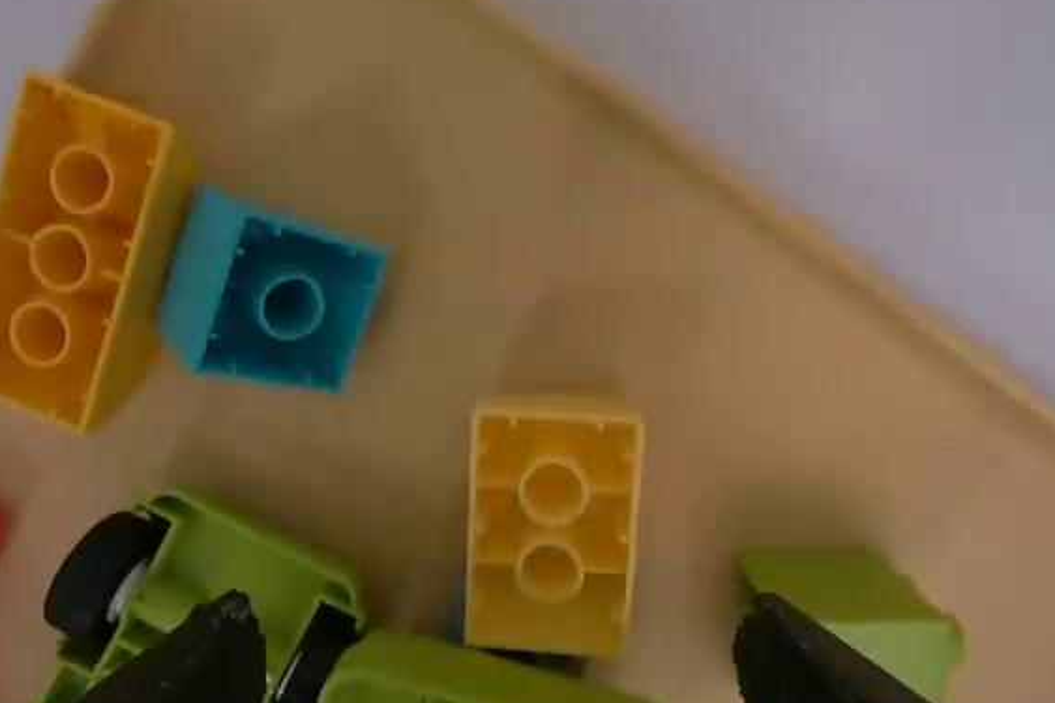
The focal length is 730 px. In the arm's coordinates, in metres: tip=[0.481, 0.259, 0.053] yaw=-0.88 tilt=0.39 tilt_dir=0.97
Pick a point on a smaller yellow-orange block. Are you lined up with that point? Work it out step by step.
Smaller yellow-orange block: at (557, 462)
Spot straight below the gripper: (522, 525)
Gap right in the picture ≈ 0.006 m
Gap up in the picture ≈ 0.013 m
Picture right, in the arm's axes = (cos(yaw), sin(yaw)) = (cos(-0.88), sin(-0.88)) = (0.637, -0.771)
Picture up, in the arm's axes = (-sin(yaw), cos(yaw)) = (0.771, 0.637)
Move = gap right × picture right + gap up × picture up = 0.006 × (0.637, -0.771) + 0.013 × (0.771, 0.637) = (0.014, 0.004) m
New position = tip + move = (0.481, 0.259) + (0.014, 0.004) = (0.495, 0.263) m
Distance to move = √(0.014² + 0.004²) = 0.015 m
Lined up (within 0.02 m)? 0.015 < 0.02, so yes
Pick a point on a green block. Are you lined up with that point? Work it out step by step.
Green block: at (844, 587)
Spot straight below the gripper: (522, 525)
Gap right in the picture ≈ 0.062 m
Gap up in the picture ≈ -0.013 m
Picture right, in the arm's axes = (cos(yaw), sin(yaw)) = (cos(-0.88), sin(-0.88)) = (0.637, -0.771)
Picture up, in the arm's axes = (-sin(yaw), cos(yaw)) = (0.771, 0.637)
Move = gap right × picture right + gap up × picture up = 0.062 × (0.637, -0.771) + (-0.013) × (0.771, 0.637) = (0.029, -0.056) m
New position = tip + move = (0.481, 0.259) + (0.029, -0.056) = (0.510, 0.203) m
Distance to move = √(0.029² + (-0.056)²) = 0.063 m
Lined up (within 0.02 m)? 0.063 ≥ 0.02, so no
